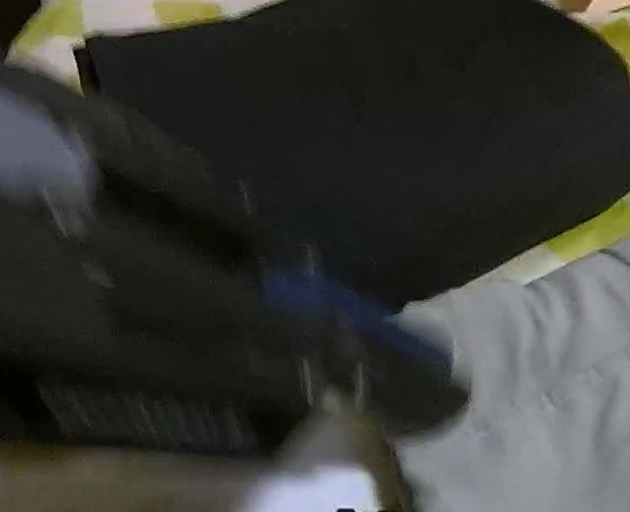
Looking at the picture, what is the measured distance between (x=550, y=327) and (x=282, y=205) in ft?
0.348

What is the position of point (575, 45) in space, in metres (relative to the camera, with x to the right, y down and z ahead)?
(0.121, -0.105, 0.281)

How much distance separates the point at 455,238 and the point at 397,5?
0.143 metres

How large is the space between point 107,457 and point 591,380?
0.148m

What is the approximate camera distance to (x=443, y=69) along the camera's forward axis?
0.922 ft

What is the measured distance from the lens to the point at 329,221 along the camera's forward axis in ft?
0.780

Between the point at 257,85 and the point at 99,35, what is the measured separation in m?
0.102

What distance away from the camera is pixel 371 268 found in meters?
0.232

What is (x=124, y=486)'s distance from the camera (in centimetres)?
17.0

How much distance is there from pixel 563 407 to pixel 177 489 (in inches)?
4.52

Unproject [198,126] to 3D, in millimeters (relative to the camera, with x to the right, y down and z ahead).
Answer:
(-49, -55, 267)

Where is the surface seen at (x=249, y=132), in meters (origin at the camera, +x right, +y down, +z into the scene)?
(-0.028, -0.052, 0.266)

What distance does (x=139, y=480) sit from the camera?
0.172m

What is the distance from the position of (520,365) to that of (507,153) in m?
0.103

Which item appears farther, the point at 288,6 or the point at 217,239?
the point at 288,6

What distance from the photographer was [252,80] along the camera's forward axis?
0.954 feet

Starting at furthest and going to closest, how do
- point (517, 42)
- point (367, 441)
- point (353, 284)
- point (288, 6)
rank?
point (288, 6), point (517, 42), point (353, 284), point (367, 441)

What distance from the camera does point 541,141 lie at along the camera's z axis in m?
0.258

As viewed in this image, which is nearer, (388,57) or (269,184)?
(269,184)

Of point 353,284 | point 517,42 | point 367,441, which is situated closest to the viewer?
point 367,441

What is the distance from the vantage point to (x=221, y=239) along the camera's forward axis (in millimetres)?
163

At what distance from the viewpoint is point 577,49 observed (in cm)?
28.0

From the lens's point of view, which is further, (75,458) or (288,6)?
(288,6)
